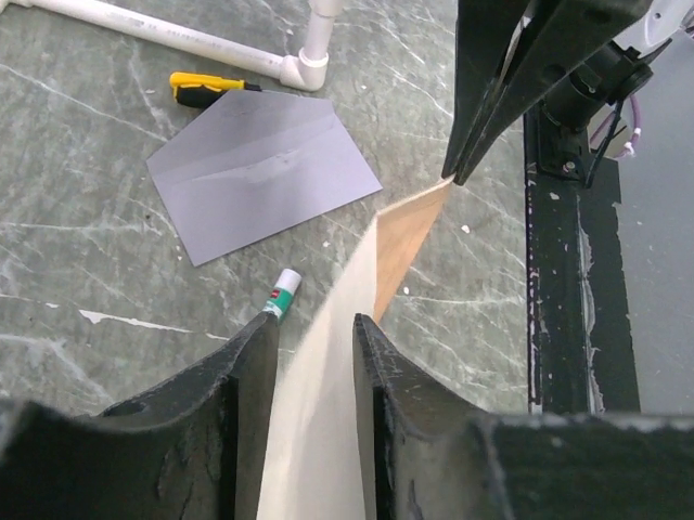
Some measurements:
| camera proximity the spot at pixel (411,43) vs the spot at pixel (252,377) | the spot at pixel (252,377) |
| the spot at pixel (132,296) camera depth | 427 mm |
| the spot at pixel (660,35) depth (from camera) | 458 mm |
| 3D distance between the spot at pixel (660,35) and the spot at pixel (411,43) | 286 mm |
| the spot at pixel (504,95) depth (from camera) | 182 mm |
| distance camera to the spot at pixel (578,231) | 555 mm |
| estimated 3D distance, the spot at pixel (252,377) to the spot at pixel (132,296) | 373 mm |
